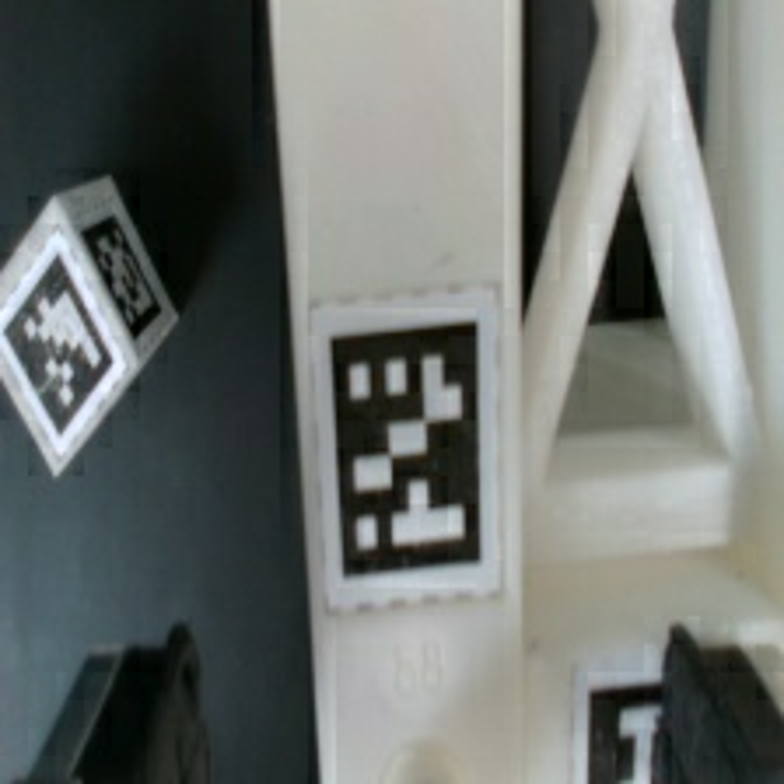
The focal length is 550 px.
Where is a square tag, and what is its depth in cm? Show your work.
Position in the image: (407, 390)
Edges: (318, 454), (496, 445)
Span in the image = sqrt((496 - 318)**2 + (454 - 445)**2) = 178 px
Real span ~ 2.5 cm
Depth = focal length * real span / span in the image = 550 * 2.5 / 178 = 7.7 cm
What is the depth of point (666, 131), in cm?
8.3
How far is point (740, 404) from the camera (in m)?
0.088
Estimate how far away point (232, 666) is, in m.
0.194
